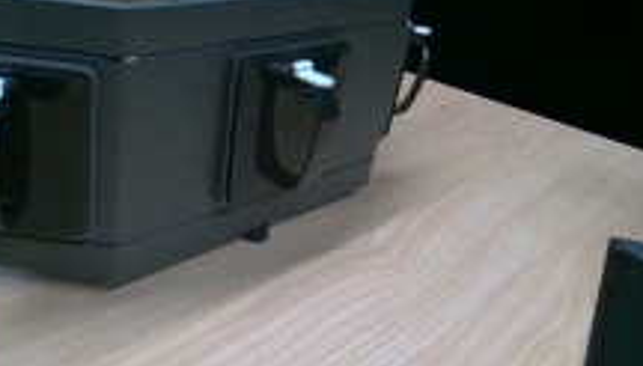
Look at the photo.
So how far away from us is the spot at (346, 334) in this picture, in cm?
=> Depth: 33.3 cm.
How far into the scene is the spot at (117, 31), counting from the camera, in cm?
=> It's about 27.0 cm away.
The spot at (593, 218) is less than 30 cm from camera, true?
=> no
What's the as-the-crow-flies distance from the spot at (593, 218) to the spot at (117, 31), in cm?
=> Looks like 38.8 cm.
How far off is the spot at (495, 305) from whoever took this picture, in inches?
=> Approximately 15.1 in.
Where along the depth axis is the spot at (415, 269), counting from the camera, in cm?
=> Depth: 40.4 cm.
